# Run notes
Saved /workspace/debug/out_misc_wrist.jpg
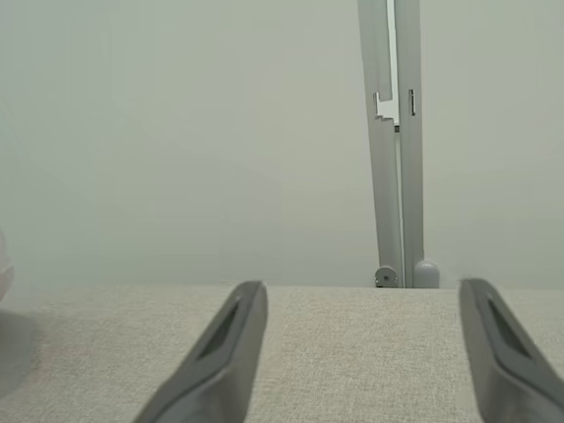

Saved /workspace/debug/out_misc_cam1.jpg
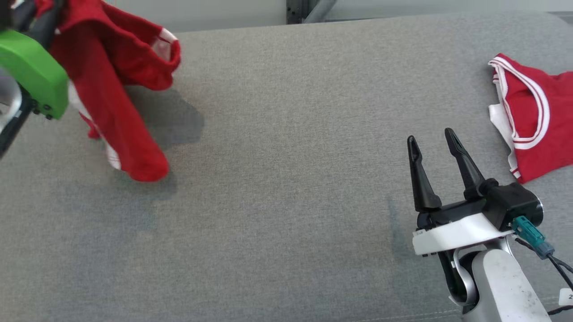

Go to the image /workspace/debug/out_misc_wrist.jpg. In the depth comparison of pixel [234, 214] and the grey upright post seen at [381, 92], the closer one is the grey upright post seen at [381, 92].
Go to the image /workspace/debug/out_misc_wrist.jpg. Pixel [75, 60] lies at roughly 74 cm from the camera.
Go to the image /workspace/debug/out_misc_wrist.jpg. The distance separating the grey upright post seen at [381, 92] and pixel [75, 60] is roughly 43 cm.
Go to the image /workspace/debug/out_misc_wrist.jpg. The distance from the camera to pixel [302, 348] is 35 cm.
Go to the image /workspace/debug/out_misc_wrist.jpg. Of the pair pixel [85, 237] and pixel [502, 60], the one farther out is pixel [85, 237].
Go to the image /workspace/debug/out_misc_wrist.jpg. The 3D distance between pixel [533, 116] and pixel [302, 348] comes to 44 cm.
